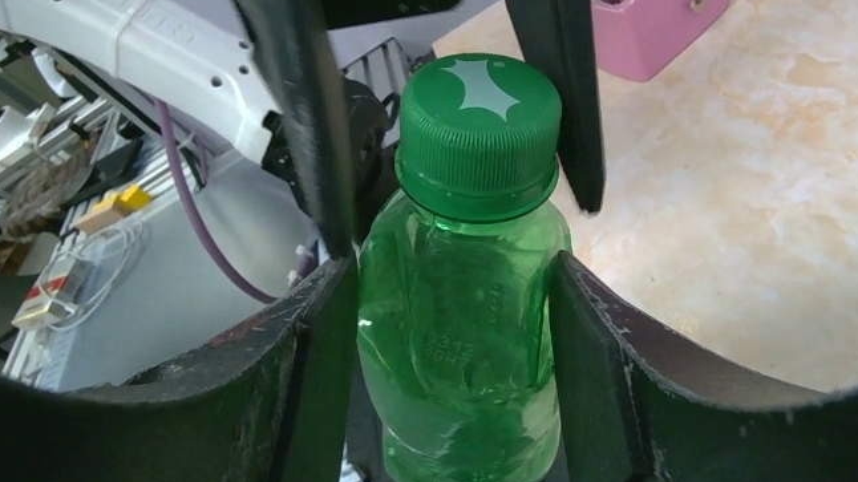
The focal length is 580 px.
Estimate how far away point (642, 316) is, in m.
0.100
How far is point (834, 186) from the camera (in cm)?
33.5
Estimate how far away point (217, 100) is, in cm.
37.5
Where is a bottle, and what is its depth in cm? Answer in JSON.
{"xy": [470, 234], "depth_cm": 10.9}
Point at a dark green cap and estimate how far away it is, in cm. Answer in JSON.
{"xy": [482, 108], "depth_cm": 9.9}
